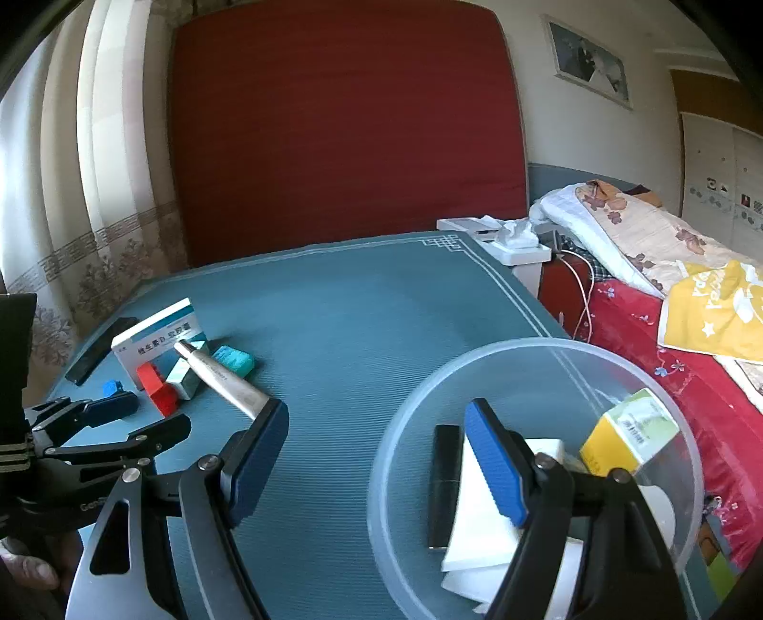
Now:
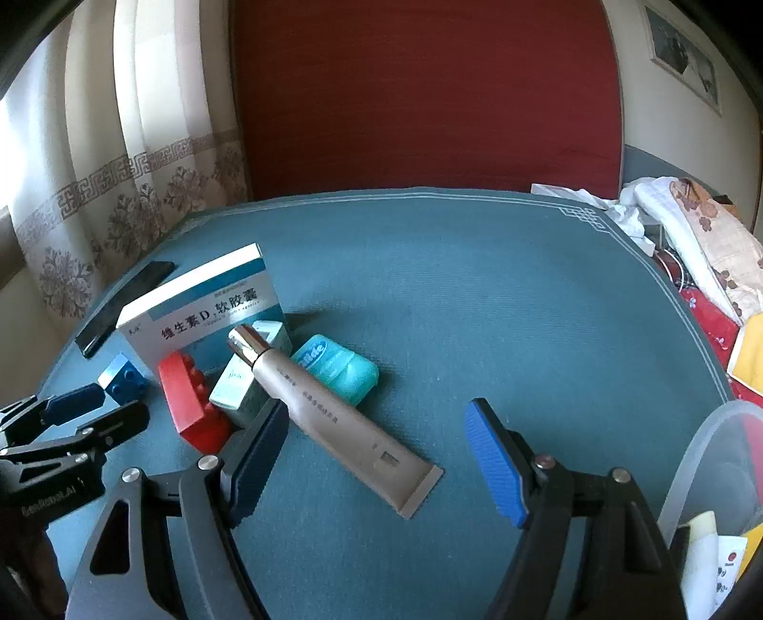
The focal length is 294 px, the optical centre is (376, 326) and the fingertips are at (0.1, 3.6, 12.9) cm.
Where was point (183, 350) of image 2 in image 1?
[151, 361]
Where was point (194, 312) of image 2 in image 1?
[156, 337]
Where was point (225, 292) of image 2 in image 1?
[173, 325]
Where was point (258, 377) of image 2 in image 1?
[191, 366]
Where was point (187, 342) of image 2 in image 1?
[153, 356]
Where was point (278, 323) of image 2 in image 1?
[202, 341]
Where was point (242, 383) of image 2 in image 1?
[183, 370]
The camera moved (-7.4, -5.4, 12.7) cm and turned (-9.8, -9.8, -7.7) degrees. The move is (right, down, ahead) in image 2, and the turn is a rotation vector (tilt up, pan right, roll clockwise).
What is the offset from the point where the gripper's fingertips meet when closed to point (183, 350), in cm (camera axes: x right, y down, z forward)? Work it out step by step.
In image 1: (151, 361)
Lens distortion: significant, but it mostly cancels in the depth
Without the rotation = (151, 361) rotated by (9.8, 9.8, 7.7) degrees = (222, 285)
Shift in y = 285 - 350 = -65 px
Pixels from centre = 285 - 326 = -41 px
Depth = (focal length × move down - pixels from centre × move ahead) / shift = (294 × (-5.4) - (-41) × 12.7) / (-65) = (-1587.6 - (-520.7)) / (-65) = -1066.9 / (-65) = 16.4 cm
Right of the camera ≈ -12.7 cm
Down from the camera ≈ 1.6 cm
Offset = (right, down, depth) - fingertips = (-12.7, 1.6, 16.4) - (0.1, 3.6, 12.9) = (-12.8, -2.0, 3.5) cm
If I closed now, would that point be between the fingertips? no
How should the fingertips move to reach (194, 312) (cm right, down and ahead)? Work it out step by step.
In image 1: (156, 337)
Lens distortion: significant, but it mostly cancels in the depth
Without the rotation = (156, 337) rotated by (9.8, 9.8, 7.7) degrees = (227, 264)
Shift in y = 264 - 312 = -48 px
Pixels from centre = 264 - 326 = -62 px
Depth = (focal length × move down - pixels from centre × move ahead) / shift = (294 × (-5.4) - (-62) × 12.7) / (-48) = (-1587.6 - (-787.4)) / (-48) = -800.2 / (-48) = 16.7 cm
Right of the camera ≈ -11.9 cm
Down from the camera ≈ -0.9 cm
Offset = (right, down, depth) - fingertips = (-11.9, -0.9, 16.7) - (0.1, 3.6, 12.9) = (-12.0, -4.5, 3.8) cm
If I closed now, would that point be between the fingertips? no
